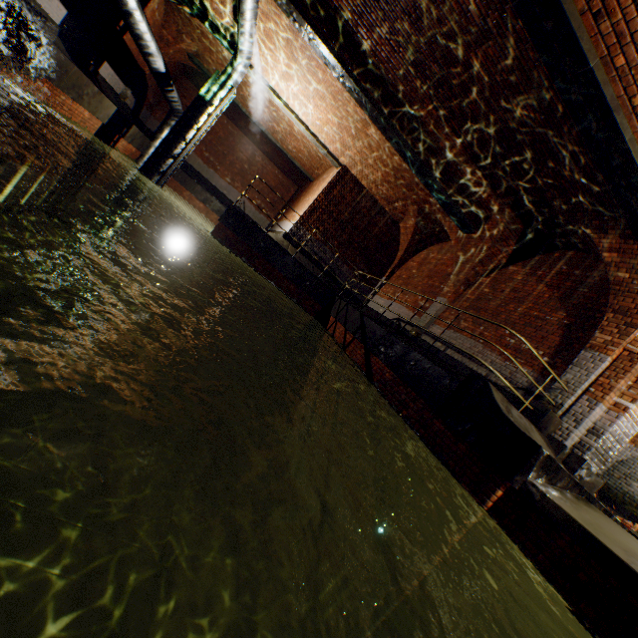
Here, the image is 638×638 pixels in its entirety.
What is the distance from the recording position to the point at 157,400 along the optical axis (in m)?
8.48

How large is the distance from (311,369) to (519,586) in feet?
24.2

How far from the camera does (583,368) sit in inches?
249

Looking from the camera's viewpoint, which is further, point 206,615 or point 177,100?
point 177,100

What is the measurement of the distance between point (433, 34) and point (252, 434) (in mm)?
10130

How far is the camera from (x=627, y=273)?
6340mm

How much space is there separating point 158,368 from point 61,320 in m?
2.63

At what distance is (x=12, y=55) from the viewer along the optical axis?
20.8 feet

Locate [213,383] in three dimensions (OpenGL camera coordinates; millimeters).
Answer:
(-3542, -2165, -10742)

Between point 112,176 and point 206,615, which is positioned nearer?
point 206,615

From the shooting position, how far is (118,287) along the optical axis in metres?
11.6

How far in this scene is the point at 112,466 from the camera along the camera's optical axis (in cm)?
595

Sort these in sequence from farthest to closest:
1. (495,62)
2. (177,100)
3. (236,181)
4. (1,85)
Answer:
(236,181) > (177,100) > (1,85) > (495,62)

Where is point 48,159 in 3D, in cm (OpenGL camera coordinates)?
(-811, 479, -955)

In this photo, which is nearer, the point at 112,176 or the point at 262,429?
the point at 262,429

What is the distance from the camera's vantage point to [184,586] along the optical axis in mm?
4773

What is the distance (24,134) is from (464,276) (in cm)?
1293

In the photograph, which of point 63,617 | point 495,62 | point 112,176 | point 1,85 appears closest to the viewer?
point 63,617

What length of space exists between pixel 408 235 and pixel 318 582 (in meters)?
12.6

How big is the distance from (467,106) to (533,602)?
335 inches

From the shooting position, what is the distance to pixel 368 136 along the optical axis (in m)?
10.8

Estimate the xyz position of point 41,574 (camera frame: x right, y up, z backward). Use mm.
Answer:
(-3418, -3148, -3928)

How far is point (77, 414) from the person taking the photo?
20.9 feet
